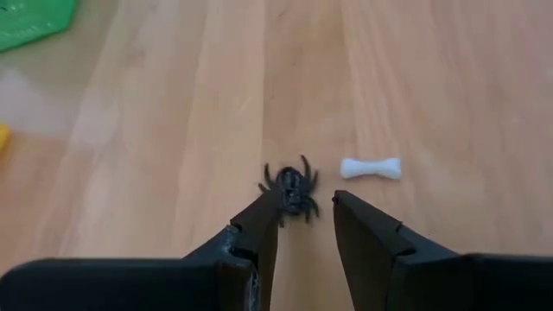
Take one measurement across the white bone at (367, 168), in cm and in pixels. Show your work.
Actual size: about 2.5 cm
Opposite edges: (340, 168), (401, 168)
Size in pixels = 401 - 340 = 61 px
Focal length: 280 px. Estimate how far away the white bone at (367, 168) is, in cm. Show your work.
Distance from the camera = focal length * actual size / size in pixels = 280 * 2.5 / 61 = 11.5 cm
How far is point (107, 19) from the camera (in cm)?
23.7
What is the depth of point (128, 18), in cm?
22.8
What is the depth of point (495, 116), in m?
0.115
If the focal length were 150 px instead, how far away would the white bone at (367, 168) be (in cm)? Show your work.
Distance from the camera = focal length * actual size / size in pixels = 150 * 2.5 / 61 = 6.1 cm
